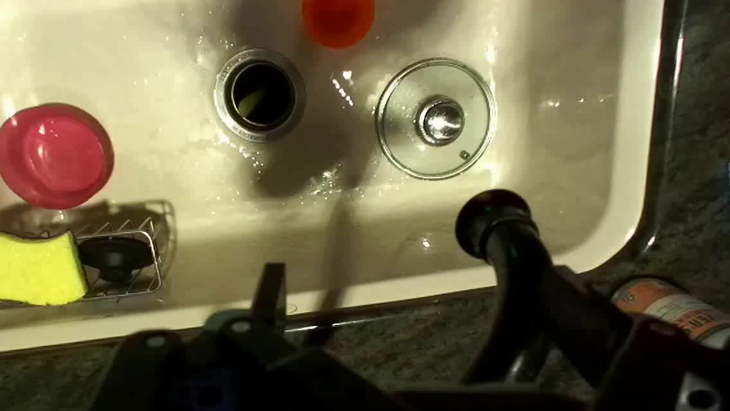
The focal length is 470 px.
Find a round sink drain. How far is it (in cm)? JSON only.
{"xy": [223, 96], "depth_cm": 59.1}
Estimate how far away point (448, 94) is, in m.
0.595
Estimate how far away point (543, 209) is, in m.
0.577
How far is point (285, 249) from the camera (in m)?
0.610
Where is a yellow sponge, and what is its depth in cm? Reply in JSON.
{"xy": [16, 267], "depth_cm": 46.2}
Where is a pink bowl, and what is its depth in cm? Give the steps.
Location: (55, 155)
Edges: (53, 103), (53, 209)
Span in the image = 209 - 103 = 106 px
Real span ≈ 12.7 cm
Depth = focal length * real span / span in the image = 470 * 12.7 / 106 = 56.3 cm
